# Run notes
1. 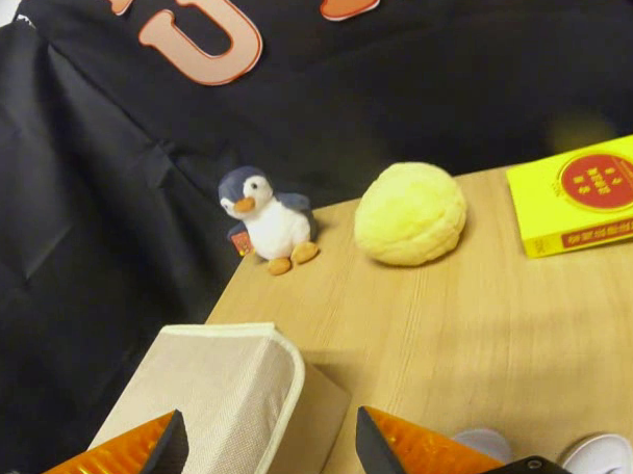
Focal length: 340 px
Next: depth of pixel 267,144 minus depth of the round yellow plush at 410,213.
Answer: ~39.8 cm
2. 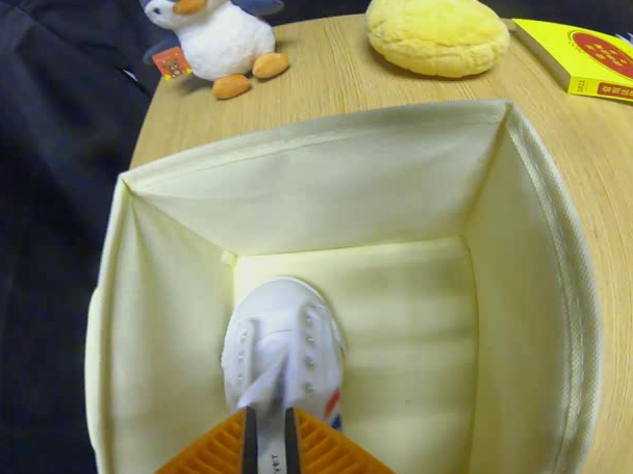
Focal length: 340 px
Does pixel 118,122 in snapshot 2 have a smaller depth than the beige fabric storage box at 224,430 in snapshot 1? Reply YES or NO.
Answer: NO
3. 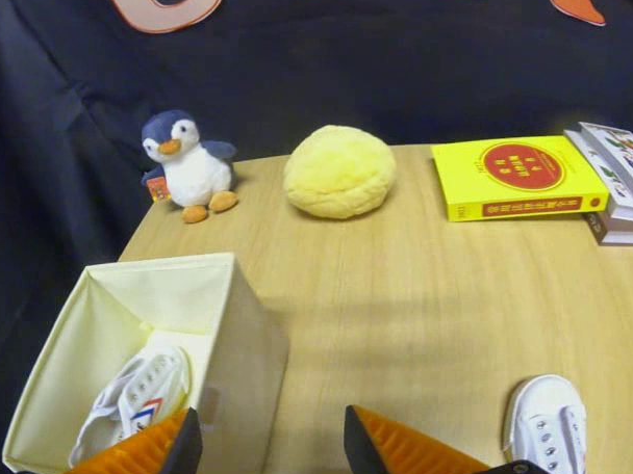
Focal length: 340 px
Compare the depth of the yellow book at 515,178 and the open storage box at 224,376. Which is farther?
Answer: the yellow book
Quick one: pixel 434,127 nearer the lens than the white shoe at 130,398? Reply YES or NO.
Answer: NO
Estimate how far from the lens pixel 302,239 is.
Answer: ~51.0 cm
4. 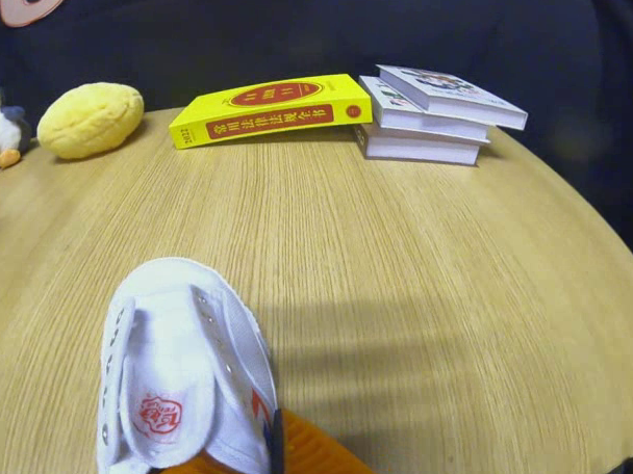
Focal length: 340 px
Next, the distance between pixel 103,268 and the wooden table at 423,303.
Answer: ~24.9 cm
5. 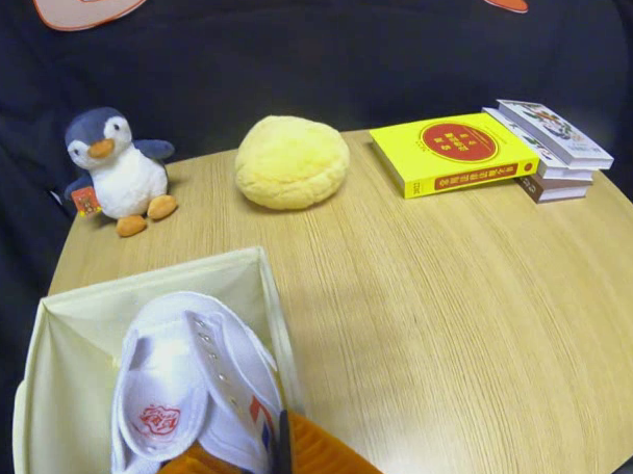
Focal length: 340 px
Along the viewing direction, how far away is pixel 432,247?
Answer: ~44.5 cm
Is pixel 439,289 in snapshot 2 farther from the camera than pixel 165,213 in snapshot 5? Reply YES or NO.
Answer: NO
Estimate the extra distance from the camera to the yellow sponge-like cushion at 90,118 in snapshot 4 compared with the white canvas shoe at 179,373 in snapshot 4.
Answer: ~25.5 cm
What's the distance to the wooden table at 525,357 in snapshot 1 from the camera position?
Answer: ~29.6 cm
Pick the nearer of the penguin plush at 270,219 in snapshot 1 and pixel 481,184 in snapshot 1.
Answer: pixel 481,184 in snapshot 1
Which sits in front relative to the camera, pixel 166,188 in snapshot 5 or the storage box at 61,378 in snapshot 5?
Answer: the storage box at 61,378 in snapshot 5
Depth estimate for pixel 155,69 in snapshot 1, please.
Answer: ~73.2 cm
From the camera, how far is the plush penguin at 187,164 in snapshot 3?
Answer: ~54.3 cm
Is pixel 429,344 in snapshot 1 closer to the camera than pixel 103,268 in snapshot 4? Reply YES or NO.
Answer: NO
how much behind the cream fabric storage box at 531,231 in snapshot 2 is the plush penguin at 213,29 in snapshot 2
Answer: ~17.6 cm
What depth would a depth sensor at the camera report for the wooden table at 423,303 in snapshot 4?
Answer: ~22.4 cm
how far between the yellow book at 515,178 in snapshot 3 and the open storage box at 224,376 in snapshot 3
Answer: ~48.1 cm
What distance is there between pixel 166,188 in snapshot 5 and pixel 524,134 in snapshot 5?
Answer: ~67.3 cm
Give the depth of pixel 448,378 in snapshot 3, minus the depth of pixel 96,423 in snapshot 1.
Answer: -34.1 cm
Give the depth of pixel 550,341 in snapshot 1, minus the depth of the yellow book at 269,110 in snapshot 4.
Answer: -10.6 cm
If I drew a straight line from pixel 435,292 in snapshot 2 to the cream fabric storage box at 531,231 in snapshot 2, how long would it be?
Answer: ~12.3 cm
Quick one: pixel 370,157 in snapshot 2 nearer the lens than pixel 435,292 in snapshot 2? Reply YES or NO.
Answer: YES
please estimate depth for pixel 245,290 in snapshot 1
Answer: ~65.7 cm
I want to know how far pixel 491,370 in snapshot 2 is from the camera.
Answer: ~19.5 cm
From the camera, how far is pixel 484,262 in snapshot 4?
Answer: ~26.2 cm
